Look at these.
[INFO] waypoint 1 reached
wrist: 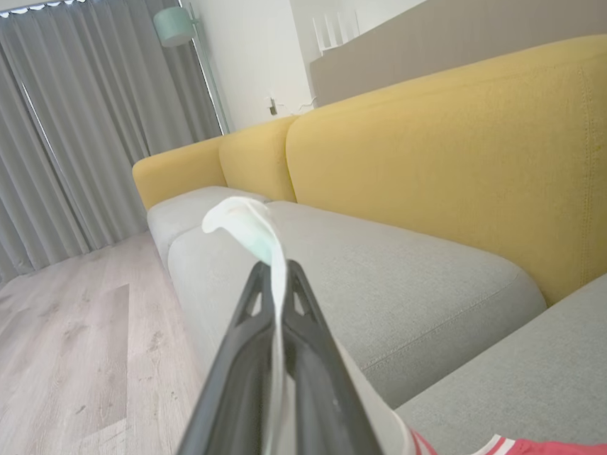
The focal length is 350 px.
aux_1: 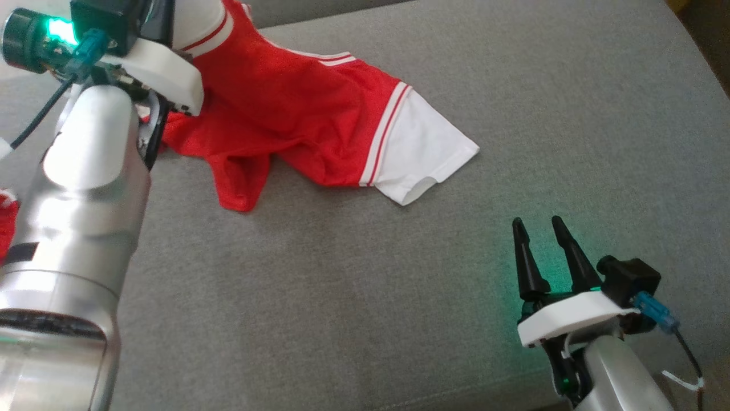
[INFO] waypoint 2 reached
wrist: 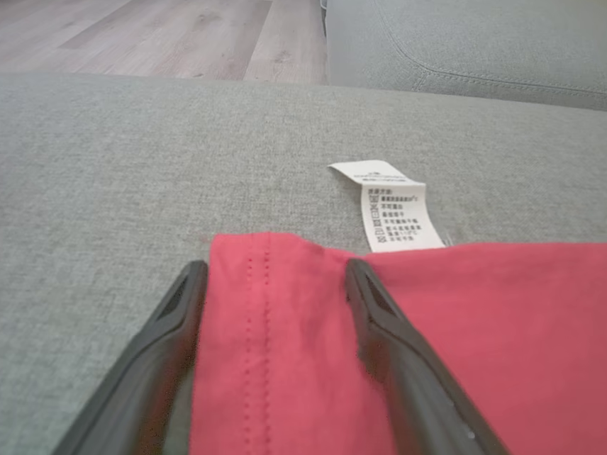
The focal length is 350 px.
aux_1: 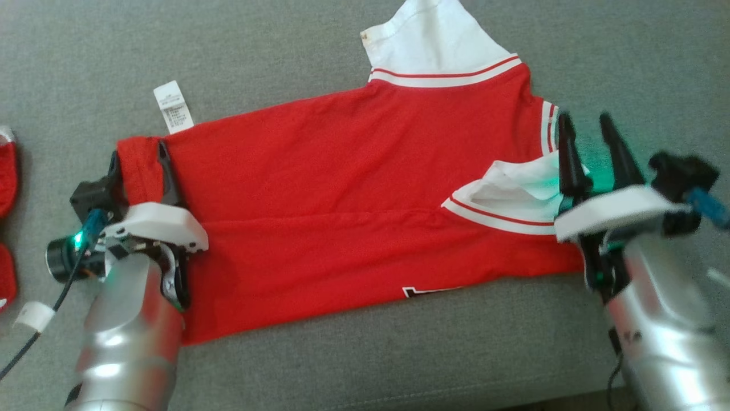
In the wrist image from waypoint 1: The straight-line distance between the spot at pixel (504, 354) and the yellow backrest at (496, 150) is 39.4cm.
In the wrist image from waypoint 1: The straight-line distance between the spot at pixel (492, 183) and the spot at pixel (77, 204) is 328.7cm.
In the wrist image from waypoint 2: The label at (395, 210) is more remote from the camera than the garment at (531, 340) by 3.4cm.
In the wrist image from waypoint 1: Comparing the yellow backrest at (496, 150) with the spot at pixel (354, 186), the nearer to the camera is the yellow backrest at (496, 150).
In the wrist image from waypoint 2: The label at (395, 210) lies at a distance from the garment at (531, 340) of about 5.7cm.
